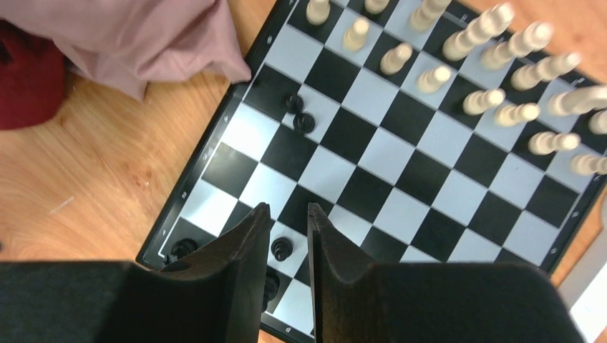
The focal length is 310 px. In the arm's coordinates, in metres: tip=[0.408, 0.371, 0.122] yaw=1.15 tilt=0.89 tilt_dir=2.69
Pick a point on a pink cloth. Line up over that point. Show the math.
Pink cloth: at (135, 42)
Where the gripper would land: (289, 198)
Gap right in the picture ≈ -0.102 m
Gap up in the picture ≈ 0.106 m
Picture right, in the arm's axes = (cos(yaw), sin(yaw)) = (cos(1.15), sin(1.15)) = (0.408, 0.913)
Picture up, in the arm's axes = (-sin(yaw), cos(yaw)) = (-0.913, 0.408)
Move = gap right × picture right + gap up × picture up = -0.102 × (0.408, 0.913) + 0.106 × (-0.913, 0.408) = (-0.138, -0.050) m
New position = tip + move = (0.408, 0.371) + (-0.138, -0.050) = (0.270, 0.321) m
Distance to move = √((-0.138)² + (-0.050)²) = 0.147 m
Lined up to begin with (within 0.02 m)? 0.147 ≥ 0.02, so no
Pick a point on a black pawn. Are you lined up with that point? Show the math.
Black pawn: at (281, 248)
Where the gripper would land: (289, 198)
Gap right in the picture ≈ -0.005 m
Gap up in the picture ≈ -0.035 m
Picture right, in the arm's axes = (cos(yaw), sin(yaw)) = (cos(1.15), sin(1.15)) = (0.408, 0.913)
Picture up, in the arm's axes = (-sin(yaw), cos(yaw)) = (-0.913, 0.408)
Move = gap right × picture right + gap up × picture up = -0.005 × (0.408, 0.913) + (-0.035) × (-0.913, 0.408) = (0.030, -0.019) m
New position = tip + move = (0.408, 0.371) + (0.030, -0.019) = (0.438, 0.352) m
Distance to move = √(0.030² + (-0.019)²) = 0.036 m
Lined up (within 0.02 m)? 0.036 ≥ 0.02, so no
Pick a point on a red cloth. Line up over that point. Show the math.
Red cloth: at (32, 73)
Where the gripper would land: (289, 198)
Gap right in the picture ≈ -0.169 m
Gap up in the picture ≈ 0.084 m
Picture right, in the arm's axes = (cos(yaw), sin(yaw)) = (cos(1.15), sin(1.15)) = (0.408, 0.913)
Picture up, in the arm's axes = (-sin(yaw), cos(yaw)) = (-0.913, 0.408)
Move = gap right × picture right + gap up × picture up = -0.169 × (0.408, 0.913) + 0.084 × (-0.913, 0.408) = (-0.146, -0.120) m
New position = tip + move = (0.408, 0.371) + (-0.146, -0.120) = (0.262, 0.251) m
Distance to move = √((-0.146)² + (-0.120)²) = 0.189 m
Lined up to begin with (within 0.02 m)? 0.189 ≥ 0.02, so no
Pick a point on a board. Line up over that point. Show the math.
Board: at (429, 182)
Where the gripper would land: (289, 198)
Gap right in the picture ≈ 0.103 m
Gap up in the picture ≈ 0.012 m
Picture right, in the arm's axes = (cos(yaw), sin(yaw)) = (cos(1.15), sin(1.15)) = (0.408, 0.913)
Picture up, in the arm's axes = (-sin(yaw), cos(yaw)) = (-0.913, 0.408)
Move = gap right × picture right + gap up × picture up = 0.103 × (0.408, 0.913) + 0.012 × (-0.913, 0.408) = (0.031, 0.099) m
New position = tip + move = (0.408, 0.371) + (0.031, 0.099) = (0.439, 0.470) m
Distance to move = √(0.031² + 0.099²) = 0.104 m
Lined up to begin with (within 0.02 m)? 0.104 ≥ 0.02, so no
